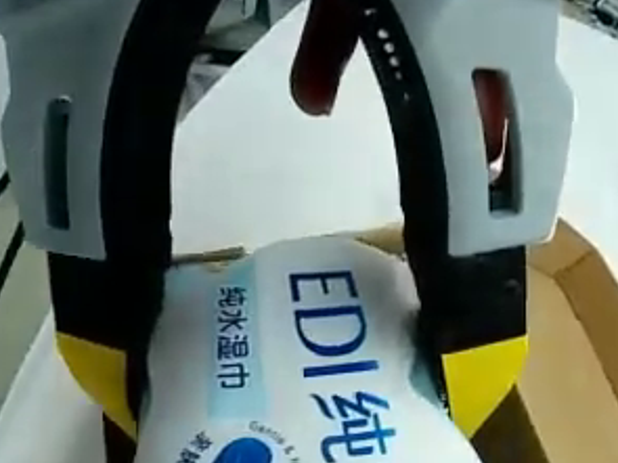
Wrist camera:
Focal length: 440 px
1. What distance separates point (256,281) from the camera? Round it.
about 11 cm
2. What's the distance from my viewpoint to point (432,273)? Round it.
about 8 cm
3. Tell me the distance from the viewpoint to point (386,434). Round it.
about 8 cm
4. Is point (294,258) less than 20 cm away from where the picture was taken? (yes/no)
yes
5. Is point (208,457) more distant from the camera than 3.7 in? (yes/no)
no
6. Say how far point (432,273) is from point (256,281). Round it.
about 4 cm
